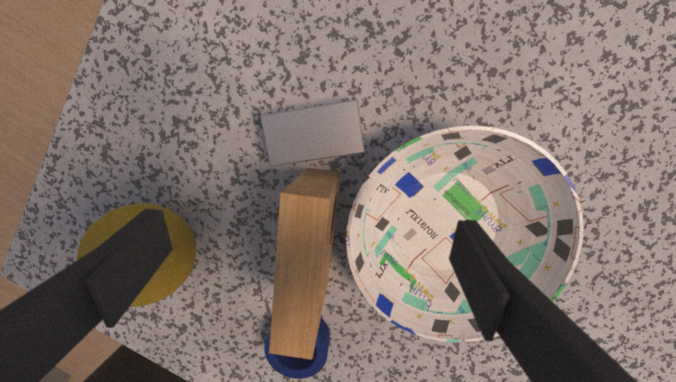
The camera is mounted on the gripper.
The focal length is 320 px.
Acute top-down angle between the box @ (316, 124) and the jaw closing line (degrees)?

~11 deg

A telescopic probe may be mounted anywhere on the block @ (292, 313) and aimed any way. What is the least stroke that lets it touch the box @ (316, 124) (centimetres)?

~0.7 cm

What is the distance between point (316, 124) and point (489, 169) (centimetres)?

~11.3 cm

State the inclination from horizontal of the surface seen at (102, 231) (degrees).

~49 deg

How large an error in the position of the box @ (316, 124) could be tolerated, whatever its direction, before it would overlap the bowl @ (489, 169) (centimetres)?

~1.6 cm

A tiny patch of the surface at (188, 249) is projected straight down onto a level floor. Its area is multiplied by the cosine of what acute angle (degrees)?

~89 deg

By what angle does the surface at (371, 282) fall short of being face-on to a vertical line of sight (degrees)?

~57 deg

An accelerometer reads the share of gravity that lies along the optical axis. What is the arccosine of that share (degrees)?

~14 deg

